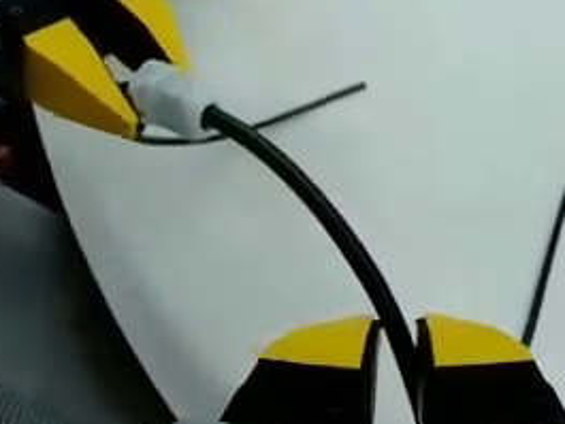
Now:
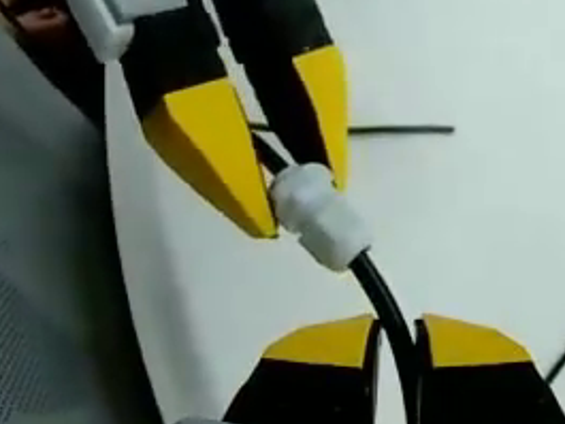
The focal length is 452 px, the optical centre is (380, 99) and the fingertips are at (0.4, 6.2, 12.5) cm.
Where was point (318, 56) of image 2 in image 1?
out of view
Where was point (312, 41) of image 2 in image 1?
out of view
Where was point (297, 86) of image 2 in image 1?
[128, 17]
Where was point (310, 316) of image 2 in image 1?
[301, 314]
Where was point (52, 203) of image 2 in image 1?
[38, 287]
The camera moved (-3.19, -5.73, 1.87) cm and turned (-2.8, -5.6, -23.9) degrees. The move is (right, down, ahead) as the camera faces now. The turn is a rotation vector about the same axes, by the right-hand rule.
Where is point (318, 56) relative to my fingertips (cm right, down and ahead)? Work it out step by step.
Same point in image 1: out of view, so can't triangulate
Depth by eye ≈ 14.5 cm
Right of the camera = (x − centre x) × depth ÷ focal length = (318 − 380) × 14.5 ÷ 452 = -2.0 cm
Down from the camera = (y − centre y) × depth ÷ focal length = (56 − 99) × 14.5 ÷ 452 = -1.4 cm
From the fingertips = (right, down, depth) − fingertips = (-2.0, -1.4, 14.5) − (0.4, 6.2, 12.5) = (-2.4, -7.6, 2.0) cm
Would closing now pinch that exact spot? no
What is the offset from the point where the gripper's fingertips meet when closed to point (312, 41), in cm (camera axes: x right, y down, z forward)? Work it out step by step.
Same point in image 1: out of view, so can't triangulate
Depth by eye ≈ 14.6 cm
Right of the camera = (x − centre x) × depth ÷ focal length = (312 − 380) × 14.6 ÷ 452 = -2.2 cm
Down from the camera = (y − centre y) × depth ÷ focal length = (41 − 99) × 14.6 ÷ 452 = -1.9 cm
From the fingertips = (right, down, depth) − fingertips = (-2.2, -1.9, 14.6) − (0.4, 6.2, 12.5) = (-2.6, -8.1, 2.1) cm
Would closing now pinch that exact spot? no
